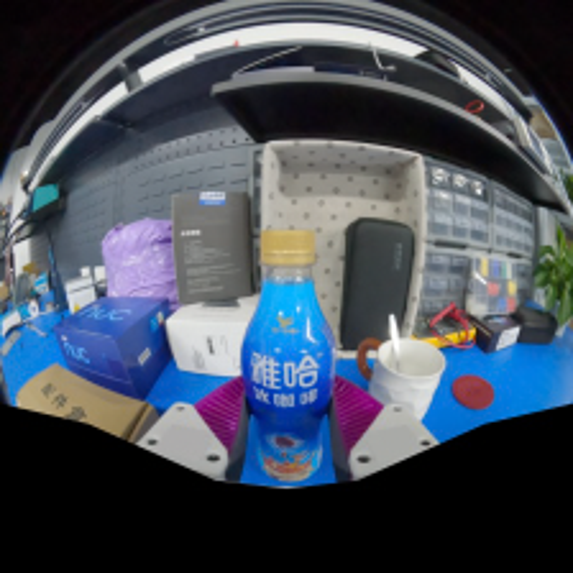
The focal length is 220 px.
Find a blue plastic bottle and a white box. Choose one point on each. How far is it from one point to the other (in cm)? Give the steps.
Blue plastic bottle: pixel (287, 372), depth ≈ 9.8 cm
White box: pixel (205, 336), depth ≈ 31.2 cm
Gap across the image ≈ 12.7 cm
Depth gap = 31.2 − 9.8 = 21.4 cm
Distance = √(gap across the image² + depth gap²) = √(12.7² + 21.4²) = 24.9 cm
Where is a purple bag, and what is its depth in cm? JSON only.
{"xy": [136, 259], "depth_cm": 36.8}
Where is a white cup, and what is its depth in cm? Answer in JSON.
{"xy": [405, 377], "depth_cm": 17.4}
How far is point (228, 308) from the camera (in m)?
0.360
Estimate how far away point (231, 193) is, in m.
0.362
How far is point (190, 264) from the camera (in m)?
0.361
